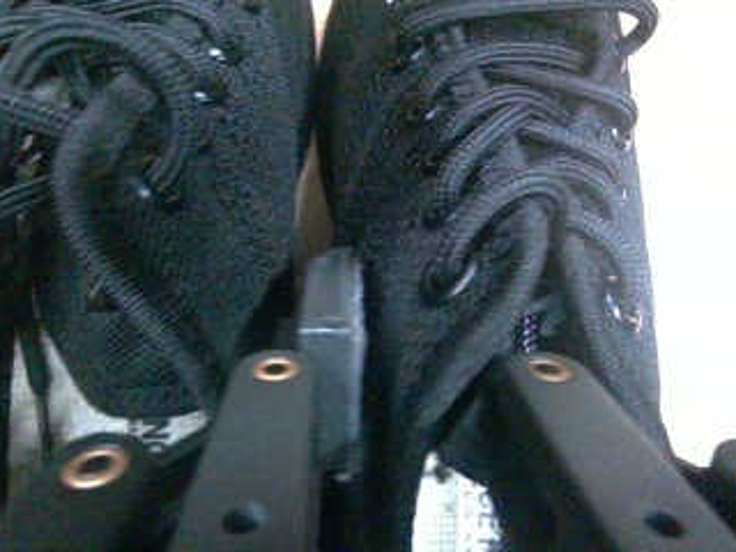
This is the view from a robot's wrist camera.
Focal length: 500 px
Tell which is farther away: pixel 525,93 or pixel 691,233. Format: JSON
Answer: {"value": "pixel 691,233"}
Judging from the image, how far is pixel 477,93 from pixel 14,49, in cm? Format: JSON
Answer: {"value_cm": 8.3}
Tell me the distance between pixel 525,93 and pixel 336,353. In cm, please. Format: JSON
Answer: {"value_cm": 7.2}
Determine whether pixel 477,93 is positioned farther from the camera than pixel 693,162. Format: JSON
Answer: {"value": false}
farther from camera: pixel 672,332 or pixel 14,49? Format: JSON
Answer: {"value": "pixel 672,332"}
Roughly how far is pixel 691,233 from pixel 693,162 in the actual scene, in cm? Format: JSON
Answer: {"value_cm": 2.8}
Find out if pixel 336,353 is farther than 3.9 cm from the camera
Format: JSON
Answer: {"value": true}
